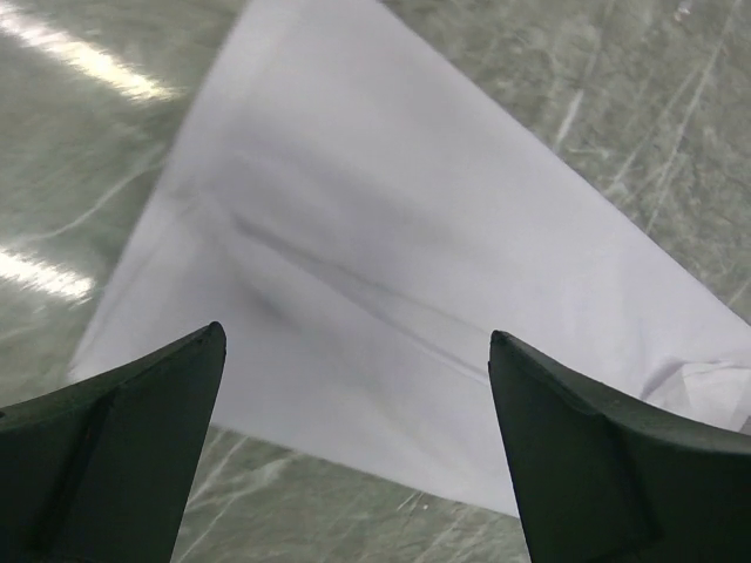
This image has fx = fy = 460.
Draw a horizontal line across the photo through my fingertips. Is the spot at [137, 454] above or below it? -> below
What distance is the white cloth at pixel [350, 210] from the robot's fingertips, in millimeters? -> about 99 millimetres
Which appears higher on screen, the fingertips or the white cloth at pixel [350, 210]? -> the white cloth at pixel [350, 210]
